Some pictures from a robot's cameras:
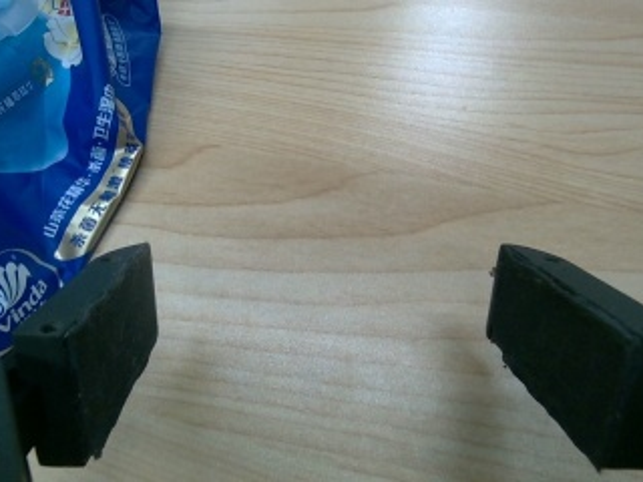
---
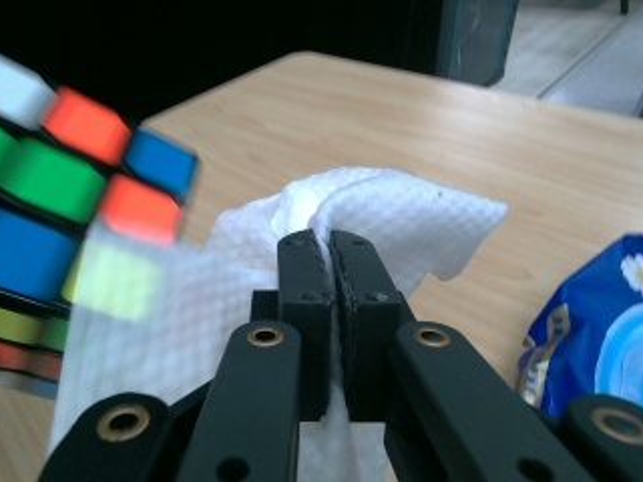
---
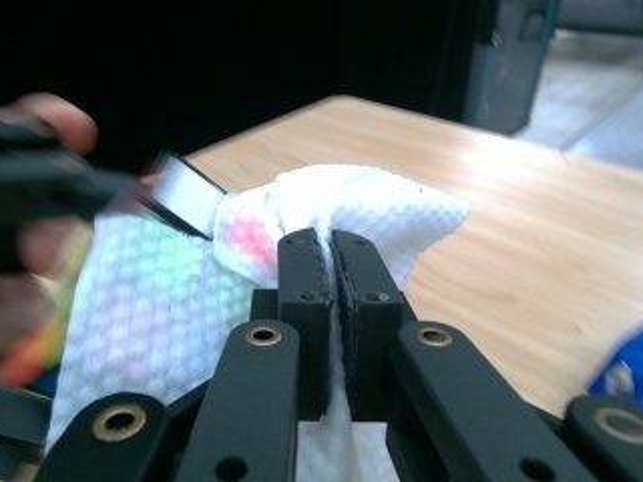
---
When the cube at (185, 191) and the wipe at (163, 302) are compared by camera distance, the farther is the cube.
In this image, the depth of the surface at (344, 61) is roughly 1478 millimetres.
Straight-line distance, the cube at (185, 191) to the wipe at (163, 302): 47 millimetres.
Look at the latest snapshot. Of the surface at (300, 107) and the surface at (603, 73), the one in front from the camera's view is the surface at (300, 107).
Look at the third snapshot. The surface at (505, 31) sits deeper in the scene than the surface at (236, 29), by 359 millimetres.
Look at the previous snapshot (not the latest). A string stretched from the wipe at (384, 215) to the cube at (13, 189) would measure 93 millimetres.
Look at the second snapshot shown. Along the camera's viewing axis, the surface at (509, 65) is 2157 millimetres out.
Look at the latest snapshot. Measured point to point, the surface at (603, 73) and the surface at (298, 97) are 2157 millimetres apart.
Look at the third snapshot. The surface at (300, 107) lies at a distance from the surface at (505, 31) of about 748 millimetres.
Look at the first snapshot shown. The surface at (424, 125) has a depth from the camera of 153 millimetres.
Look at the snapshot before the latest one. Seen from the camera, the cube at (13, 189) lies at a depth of 88 millimetres.
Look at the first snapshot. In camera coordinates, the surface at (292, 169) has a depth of 143 millimetres.
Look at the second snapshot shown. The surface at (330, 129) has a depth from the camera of 438 millimetres.
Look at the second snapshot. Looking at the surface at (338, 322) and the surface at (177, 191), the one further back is the surface at (177, 191).
